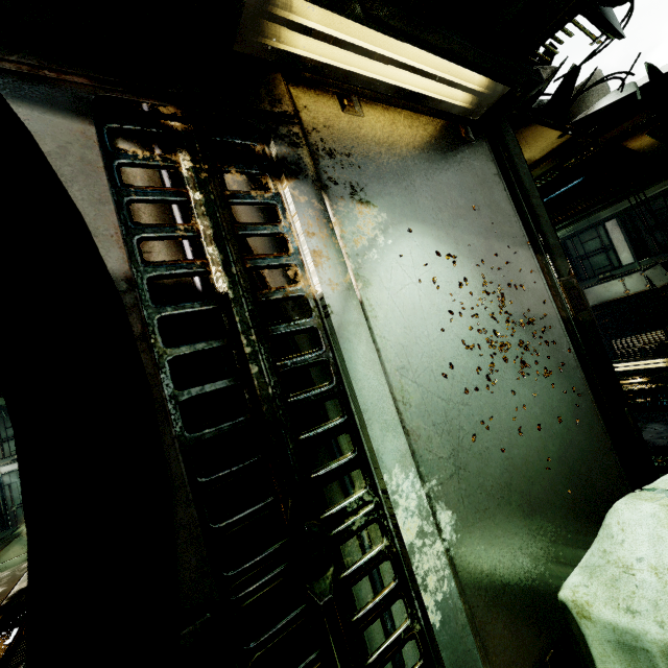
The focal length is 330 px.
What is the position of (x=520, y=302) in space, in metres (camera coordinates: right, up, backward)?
(1.11, 0.19, -1.99)

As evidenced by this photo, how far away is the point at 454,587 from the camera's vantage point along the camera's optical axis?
46.5 inches

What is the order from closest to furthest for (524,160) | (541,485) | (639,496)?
1. (639,496)
2. (541,485)
3. (524,160)

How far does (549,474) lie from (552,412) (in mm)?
341

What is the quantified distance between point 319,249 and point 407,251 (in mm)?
512

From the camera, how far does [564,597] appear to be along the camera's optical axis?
115 cm

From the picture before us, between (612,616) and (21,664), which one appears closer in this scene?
(612,616)

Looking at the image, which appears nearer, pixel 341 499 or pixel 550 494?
pixel 341 499

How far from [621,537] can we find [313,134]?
1967 millimetres

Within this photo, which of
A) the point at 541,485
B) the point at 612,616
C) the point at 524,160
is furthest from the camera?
the point at 524,160

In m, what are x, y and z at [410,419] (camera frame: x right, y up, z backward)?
(0.30, -0.34, -1.32)

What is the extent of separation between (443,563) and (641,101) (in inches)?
223

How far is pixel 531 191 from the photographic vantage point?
2506 mm

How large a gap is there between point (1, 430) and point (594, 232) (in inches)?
914

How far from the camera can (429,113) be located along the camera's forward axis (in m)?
1.98

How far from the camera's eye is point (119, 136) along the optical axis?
1.03 m

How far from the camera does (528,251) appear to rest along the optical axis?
222cm

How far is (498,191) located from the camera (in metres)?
2.23

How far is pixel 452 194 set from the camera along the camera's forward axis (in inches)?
75.8

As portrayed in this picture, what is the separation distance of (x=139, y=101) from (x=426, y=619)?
1.93m

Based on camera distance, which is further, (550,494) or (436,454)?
(550,494)

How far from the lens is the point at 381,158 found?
1675 mm

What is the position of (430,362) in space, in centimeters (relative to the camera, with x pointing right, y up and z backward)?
(42, -13, -146)
